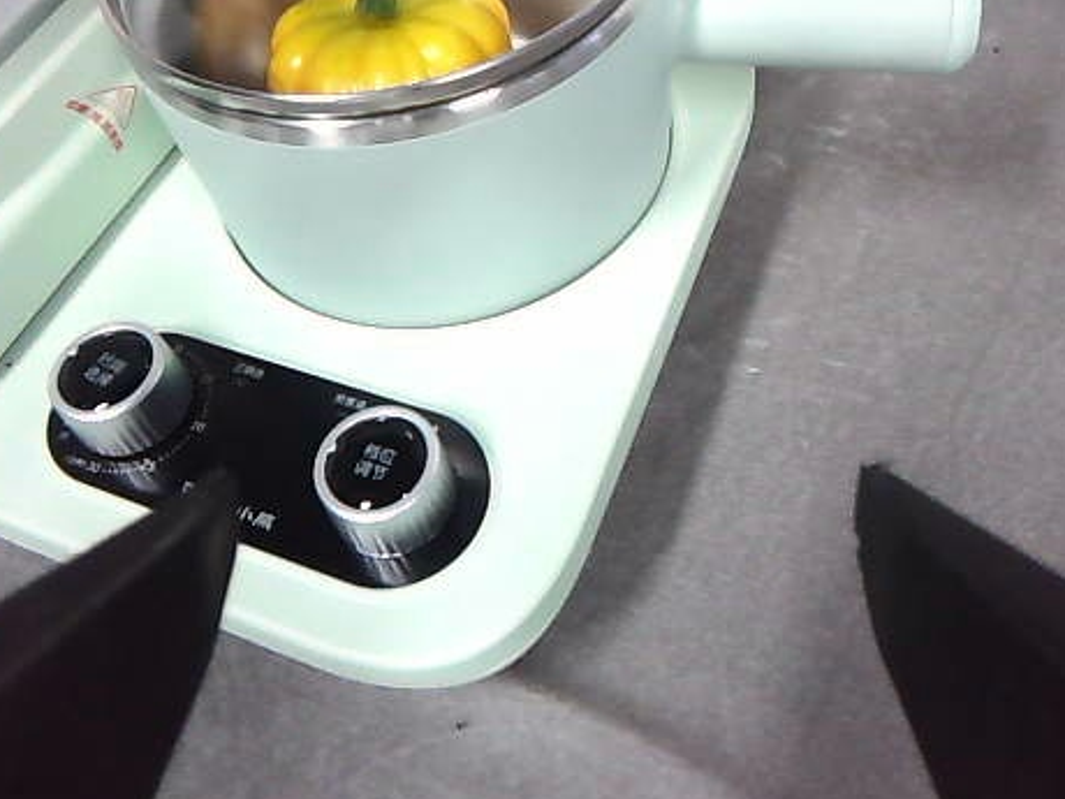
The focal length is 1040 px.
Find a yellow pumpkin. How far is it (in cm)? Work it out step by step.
Position in the image: (380, 24)
Opposite edges: (271, 40), (500, 2)
Apparent size = √((500 − 271)² + (40 − 2)²) = 232 px
Actual size ≈ 7.2 cm
Depth = focal length × actual size ÷ apparent size = 1040 × 7.2 ÷ 232 = 32.3 cm
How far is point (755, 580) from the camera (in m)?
0.306
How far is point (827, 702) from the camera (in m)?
0.283
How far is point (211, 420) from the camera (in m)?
0.296
